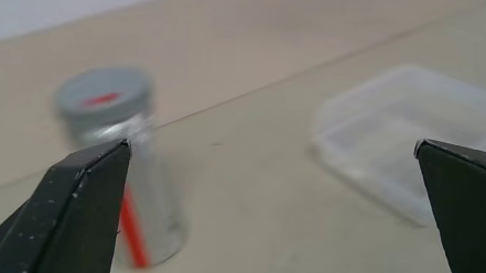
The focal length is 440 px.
Q1. Next: overall length of the lid. Roughly is fine.
A1. The true length of the lid, not its pixel size, is 5 cm.

Q2. Looking at this photo, what's the depth of the lid? Roughly is fine.
A2. The picture puts the lid at a depth of 21 cm.

